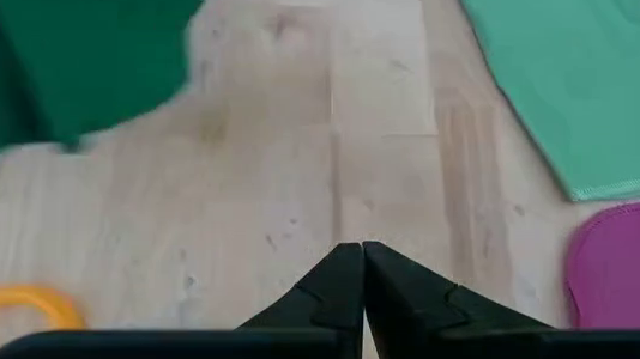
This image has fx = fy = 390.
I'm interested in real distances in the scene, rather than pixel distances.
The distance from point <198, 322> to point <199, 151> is 3 inches.
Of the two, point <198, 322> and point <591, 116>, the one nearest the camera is point <198, 322>.
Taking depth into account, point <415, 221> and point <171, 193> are 4 inches apart.
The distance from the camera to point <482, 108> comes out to 7 inches.
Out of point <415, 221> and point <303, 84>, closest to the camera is point <415, 221>.
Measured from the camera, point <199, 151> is 7 inches away.
